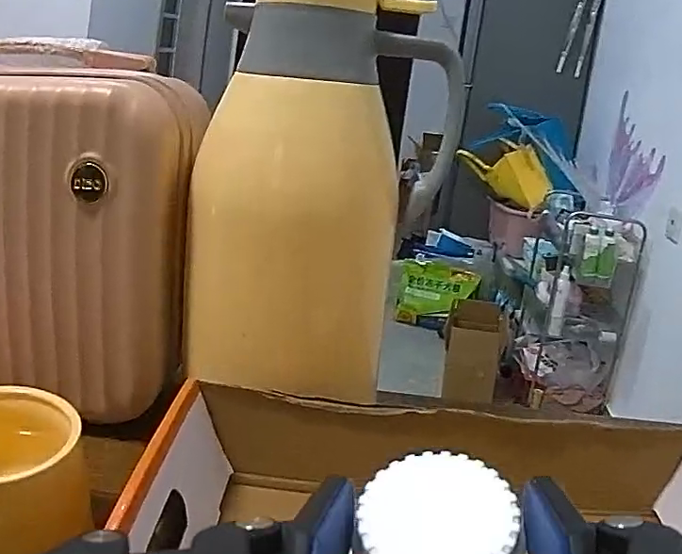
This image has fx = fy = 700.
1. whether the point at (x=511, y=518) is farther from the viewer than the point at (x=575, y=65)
no
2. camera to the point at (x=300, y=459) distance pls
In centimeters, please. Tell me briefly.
The point at (x=300, y=459) sits about 42.7 centimetres away.
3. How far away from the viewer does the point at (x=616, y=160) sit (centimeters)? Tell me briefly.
I'd estimate 228.8 centimetres.
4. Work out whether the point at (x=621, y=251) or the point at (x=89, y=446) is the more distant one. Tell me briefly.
The point at (x=621, y=251) is deeper.
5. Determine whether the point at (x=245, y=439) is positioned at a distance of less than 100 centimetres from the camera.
yes
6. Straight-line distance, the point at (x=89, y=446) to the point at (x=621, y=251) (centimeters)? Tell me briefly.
I'd say 177.1 centimetres.
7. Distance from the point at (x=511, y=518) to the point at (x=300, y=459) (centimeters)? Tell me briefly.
Around 30.5 centimetres.
